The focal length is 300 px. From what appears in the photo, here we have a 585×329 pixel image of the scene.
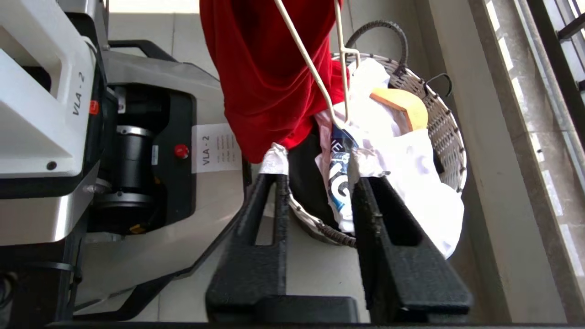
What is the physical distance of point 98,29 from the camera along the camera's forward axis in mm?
428

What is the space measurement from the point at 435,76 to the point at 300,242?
0.701 m

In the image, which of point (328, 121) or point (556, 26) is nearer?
point (328, 121)

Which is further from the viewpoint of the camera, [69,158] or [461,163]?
[461,163]

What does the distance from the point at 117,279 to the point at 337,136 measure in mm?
457

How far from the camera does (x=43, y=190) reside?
0.340 metres

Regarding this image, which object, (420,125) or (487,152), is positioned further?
(487,152)

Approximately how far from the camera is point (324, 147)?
1.733 feet

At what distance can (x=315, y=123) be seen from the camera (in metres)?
0.562

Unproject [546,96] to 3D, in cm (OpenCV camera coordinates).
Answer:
(57.5, -15.9, 67.5)

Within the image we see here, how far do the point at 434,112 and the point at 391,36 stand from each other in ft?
2.050

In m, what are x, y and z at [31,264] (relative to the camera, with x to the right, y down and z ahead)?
(-0.280, 0.105, 0.312)

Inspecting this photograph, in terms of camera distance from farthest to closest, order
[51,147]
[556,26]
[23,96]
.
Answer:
[556,26]
[51,147]
[23,96]

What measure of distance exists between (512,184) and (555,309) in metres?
0.267

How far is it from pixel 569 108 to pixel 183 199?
0.828m

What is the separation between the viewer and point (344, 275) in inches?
30.97

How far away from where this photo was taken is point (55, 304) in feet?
1.016

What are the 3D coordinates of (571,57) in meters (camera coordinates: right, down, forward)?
(0.600, -0.236, 0.643)

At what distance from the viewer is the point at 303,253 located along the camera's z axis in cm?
78.9

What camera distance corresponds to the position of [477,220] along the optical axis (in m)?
0.816

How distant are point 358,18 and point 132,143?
0.900 meters

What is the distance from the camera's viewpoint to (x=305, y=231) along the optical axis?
80.4 centimetres

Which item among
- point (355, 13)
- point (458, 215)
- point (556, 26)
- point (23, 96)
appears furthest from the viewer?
point (355, 13)
